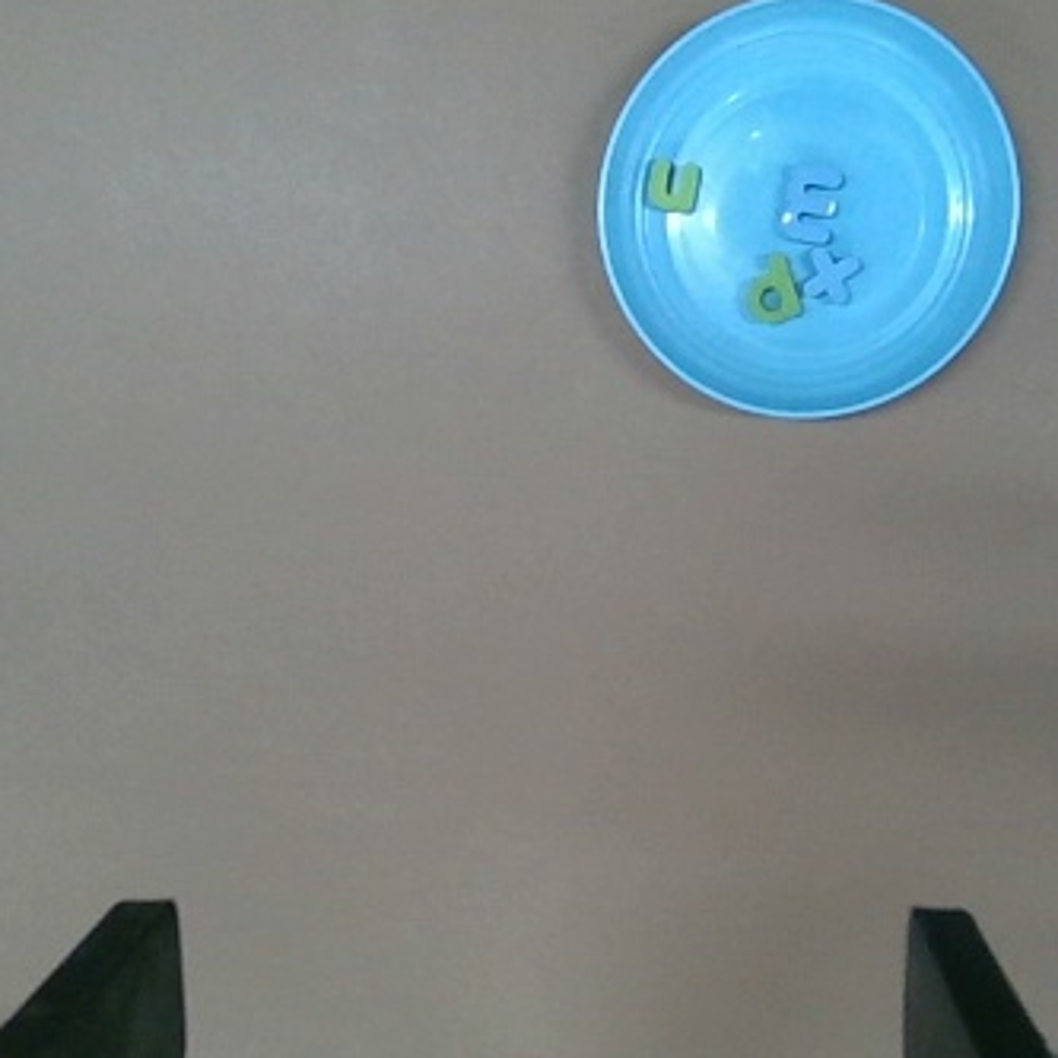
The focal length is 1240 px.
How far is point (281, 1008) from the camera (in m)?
0.699
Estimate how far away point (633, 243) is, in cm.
60.4
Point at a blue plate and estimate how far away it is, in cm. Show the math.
Position in the image: (811, 166)
Opposite edges: (598, 204), (1018, 204)
Span in pixels = 1018 − 598 = 420 px
Physical span ≈ 20.0 cm
Distance = focal length × physical span / span in pixels = 1240 × 20.0 / 420 = 59.0 cm
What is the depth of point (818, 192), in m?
0.603
